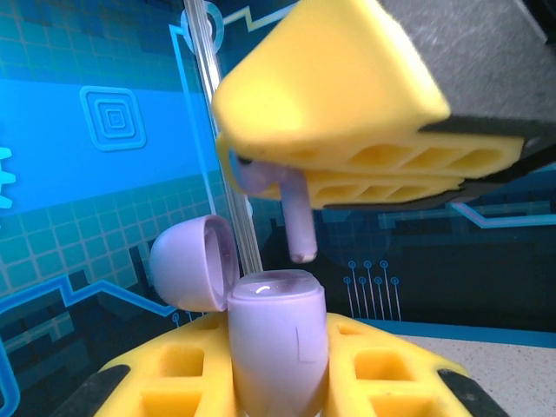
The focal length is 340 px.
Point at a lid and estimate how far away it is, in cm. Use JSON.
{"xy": [194, 256], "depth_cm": 6.7}
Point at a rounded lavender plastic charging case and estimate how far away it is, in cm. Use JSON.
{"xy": [276, 307], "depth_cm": 6.0}
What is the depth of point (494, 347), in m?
0.596
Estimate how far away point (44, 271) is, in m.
0.500
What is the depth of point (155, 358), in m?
0.064
